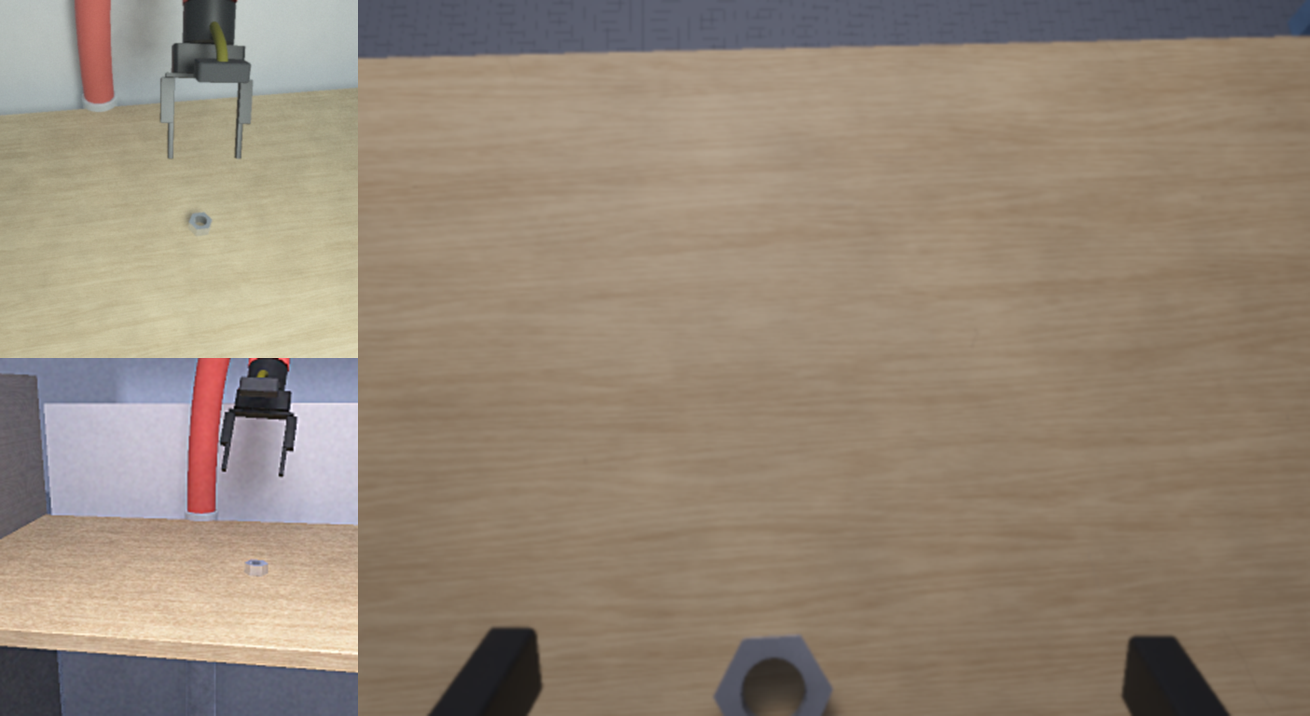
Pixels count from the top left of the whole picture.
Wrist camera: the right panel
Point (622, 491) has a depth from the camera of 0.321m.
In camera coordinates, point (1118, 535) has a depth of 0.328m.
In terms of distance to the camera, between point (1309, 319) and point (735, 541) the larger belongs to point (1309, 319).
